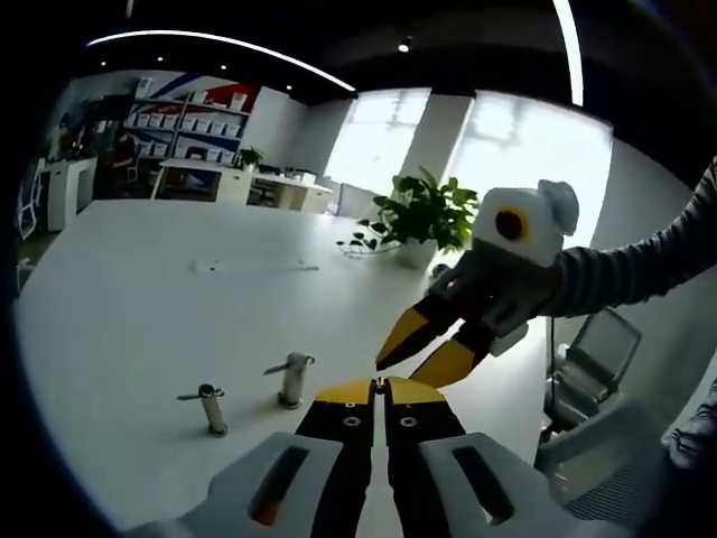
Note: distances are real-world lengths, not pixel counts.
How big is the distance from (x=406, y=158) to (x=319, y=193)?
1318 mm

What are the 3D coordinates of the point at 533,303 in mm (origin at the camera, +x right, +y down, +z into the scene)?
(120, 22, 150)

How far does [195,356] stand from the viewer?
20.2 cm

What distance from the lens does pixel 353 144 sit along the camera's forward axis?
3.72 m

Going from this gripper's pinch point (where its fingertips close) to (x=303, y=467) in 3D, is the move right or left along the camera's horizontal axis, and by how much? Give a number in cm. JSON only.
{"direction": "left", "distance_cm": 2.2}

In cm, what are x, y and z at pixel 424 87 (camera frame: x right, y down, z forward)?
(74.0, -279.3, 270.0)

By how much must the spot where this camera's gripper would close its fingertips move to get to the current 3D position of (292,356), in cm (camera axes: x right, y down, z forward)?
(-7.6, 1.5, 7.9)

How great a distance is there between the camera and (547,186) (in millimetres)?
145

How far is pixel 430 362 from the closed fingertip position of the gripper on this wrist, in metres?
0.04

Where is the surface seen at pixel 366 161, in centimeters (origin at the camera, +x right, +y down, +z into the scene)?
(-12.3, -180.4, 351.8)

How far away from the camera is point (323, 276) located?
0.53 meters

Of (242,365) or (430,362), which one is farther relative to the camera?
(242,365)

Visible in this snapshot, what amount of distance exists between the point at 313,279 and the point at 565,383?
1.47 meters

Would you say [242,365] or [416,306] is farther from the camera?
[242,365]

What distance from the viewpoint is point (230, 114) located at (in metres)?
3.34

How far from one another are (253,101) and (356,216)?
4.44 metres

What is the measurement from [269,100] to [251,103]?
1.386ft

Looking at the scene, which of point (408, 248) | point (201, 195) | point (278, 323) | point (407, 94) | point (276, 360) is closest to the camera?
point (276, 360)

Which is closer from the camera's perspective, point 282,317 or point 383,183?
point 282,317

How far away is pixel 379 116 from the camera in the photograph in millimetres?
3343

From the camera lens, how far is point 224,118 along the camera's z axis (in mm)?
3282

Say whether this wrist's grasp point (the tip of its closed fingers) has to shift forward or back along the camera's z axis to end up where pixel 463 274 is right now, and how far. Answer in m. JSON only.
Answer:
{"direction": "forward", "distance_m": 0.072}

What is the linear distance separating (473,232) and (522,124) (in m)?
2.94

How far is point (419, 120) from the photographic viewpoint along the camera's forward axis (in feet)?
8.67

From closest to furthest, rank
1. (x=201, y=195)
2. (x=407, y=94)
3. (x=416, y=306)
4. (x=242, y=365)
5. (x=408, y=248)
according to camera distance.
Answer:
(x=416, y=306), (x=242, y=365), (x=408, y=248), (x=407, y=94), (x=201, y=195)

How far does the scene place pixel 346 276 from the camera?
0.58 metres

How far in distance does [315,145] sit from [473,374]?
16.890 feet
